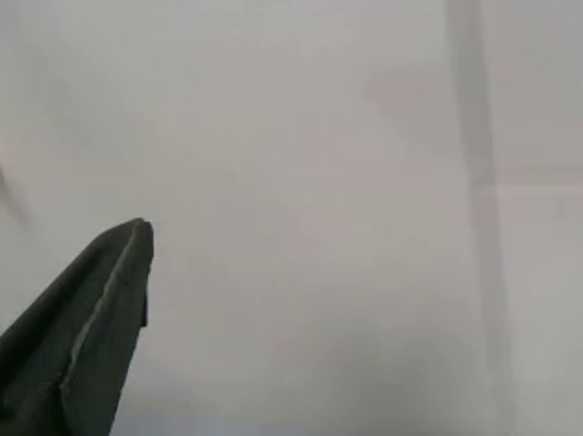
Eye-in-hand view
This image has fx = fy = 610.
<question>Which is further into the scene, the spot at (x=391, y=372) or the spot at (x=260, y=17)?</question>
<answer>The spot at (x=391, y=372).</answer>
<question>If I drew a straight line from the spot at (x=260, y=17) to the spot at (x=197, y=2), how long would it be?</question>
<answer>1.3 in.</answer>
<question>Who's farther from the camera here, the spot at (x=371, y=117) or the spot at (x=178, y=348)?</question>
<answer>The spot at (x=178, y=348).</answer>
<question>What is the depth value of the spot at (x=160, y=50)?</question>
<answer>14.2 in.</answer>
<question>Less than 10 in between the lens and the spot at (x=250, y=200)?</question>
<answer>No.</answer>
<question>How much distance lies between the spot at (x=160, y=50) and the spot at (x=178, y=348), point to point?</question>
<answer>15.1 in.</answer>
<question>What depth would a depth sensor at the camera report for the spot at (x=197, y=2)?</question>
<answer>13.0 in.</answer>
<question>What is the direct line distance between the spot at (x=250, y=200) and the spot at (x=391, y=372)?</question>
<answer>10.2 in.</answer>
